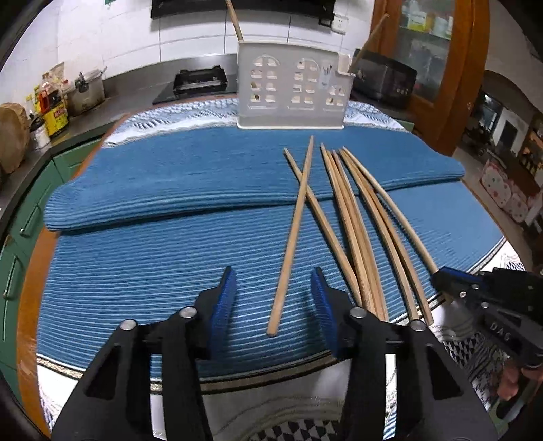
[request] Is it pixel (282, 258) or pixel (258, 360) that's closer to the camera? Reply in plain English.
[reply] Should be pixel (258, 360).
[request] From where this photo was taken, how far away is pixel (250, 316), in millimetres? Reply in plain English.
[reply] 130 mm from the camera.
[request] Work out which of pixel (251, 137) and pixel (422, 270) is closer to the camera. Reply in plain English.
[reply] Pixel (422, 270), by the look of it.
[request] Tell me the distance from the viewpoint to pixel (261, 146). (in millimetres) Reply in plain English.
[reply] Approximately 269 mm.
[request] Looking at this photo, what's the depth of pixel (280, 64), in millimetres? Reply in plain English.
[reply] Pixel (280, 64) sits about 234 mm away.
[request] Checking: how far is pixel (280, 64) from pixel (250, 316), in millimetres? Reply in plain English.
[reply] Best guess: 301 mm.
